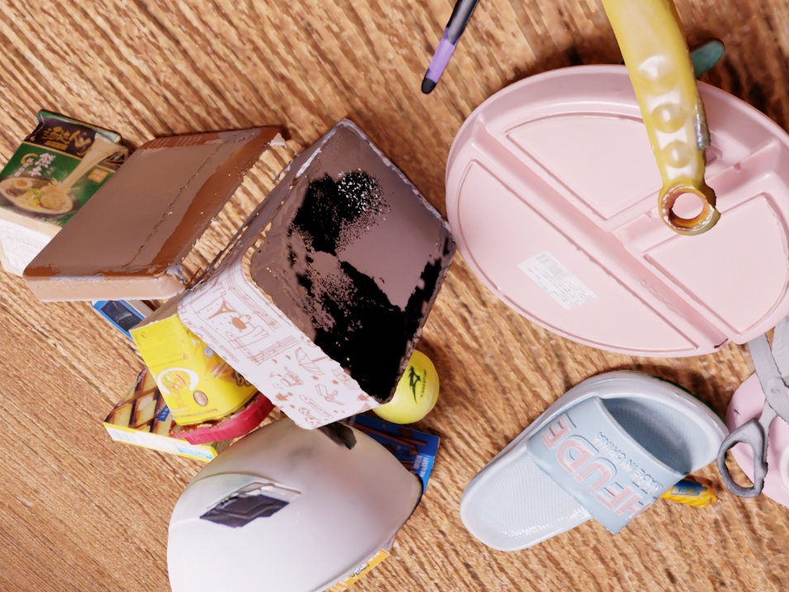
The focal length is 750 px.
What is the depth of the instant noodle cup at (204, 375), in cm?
70.2
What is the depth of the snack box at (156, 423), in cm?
80.7
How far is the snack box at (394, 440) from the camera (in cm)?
75.5
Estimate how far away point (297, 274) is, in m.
0.45
